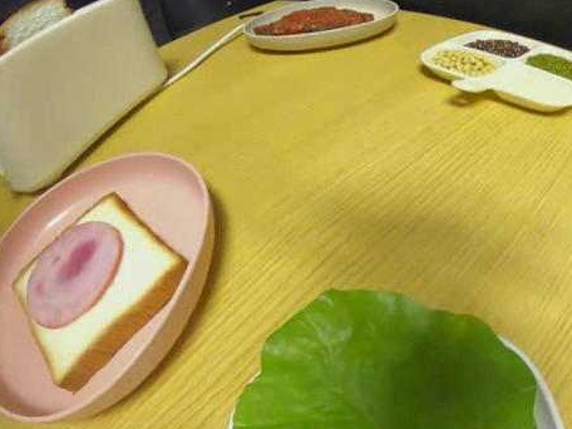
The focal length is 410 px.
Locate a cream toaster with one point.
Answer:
(60, 102)

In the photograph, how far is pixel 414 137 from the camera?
0.293m

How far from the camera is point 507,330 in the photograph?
162mm

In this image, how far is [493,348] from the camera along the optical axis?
0.138 meters

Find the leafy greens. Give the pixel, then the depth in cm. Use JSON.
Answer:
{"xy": [389, 412], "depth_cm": 13.3}

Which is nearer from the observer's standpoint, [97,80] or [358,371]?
[358,371]

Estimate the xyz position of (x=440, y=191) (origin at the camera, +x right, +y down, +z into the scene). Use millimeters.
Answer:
(95, -19, 244)

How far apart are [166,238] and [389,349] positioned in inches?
6.42

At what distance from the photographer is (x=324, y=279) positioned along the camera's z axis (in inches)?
8.56

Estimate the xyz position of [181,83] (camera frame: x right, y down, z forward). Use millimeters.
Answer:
(-138, -187, 479)

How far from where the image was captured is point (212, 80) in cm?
45.9

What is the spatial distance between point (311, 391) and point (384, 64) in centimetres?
37.6

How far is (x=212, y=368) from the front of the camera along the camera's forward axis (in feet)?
0.636

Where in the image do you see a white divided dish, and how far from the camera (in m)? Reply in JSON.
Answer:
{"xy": [524, 83], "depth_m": 0.303}

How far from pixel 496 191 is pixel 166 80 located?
16.58 inches

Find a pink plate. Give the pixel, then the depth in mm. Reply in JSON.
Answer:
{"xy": [169, 198], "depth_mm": 280}

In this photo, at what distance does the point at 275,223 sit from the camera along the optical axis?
259mm

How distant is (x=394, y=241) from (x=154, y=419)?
0.561ft

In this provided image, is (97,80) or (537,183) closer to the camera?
(537,183)

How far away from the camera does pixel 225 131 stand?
0.360m

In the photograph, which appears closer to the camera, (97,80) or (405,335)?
(405,335)
